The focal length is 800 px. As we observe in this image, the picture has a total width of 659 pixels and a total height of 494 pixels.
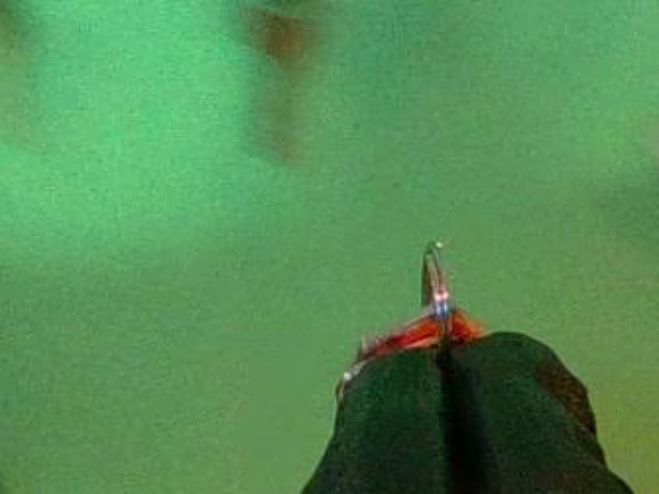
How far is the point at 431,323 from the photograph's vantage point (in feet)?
0.35

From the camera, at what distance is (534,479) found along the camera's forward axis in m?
0.07

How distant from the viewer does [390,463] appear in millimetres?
69

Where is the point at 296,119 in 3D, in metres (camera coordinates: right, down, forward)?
(-0.009, -0.033, 0.212)

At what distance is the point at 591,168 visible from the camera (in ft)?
0.58

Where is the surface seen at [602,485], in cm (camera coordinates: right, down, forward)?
(2.4, 2.0, 6.6)

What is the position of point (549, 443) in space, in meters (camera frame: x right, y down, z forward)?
(0.020, 0.018, 0.070)

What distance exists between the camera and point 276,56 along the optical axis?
0.21 m

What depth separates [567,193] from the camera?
18.3 cm

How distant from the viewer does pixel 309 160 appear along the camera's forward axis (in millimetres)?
215

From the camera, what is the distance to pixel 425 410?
0.08 m

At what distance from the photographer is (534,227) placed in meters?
0.19
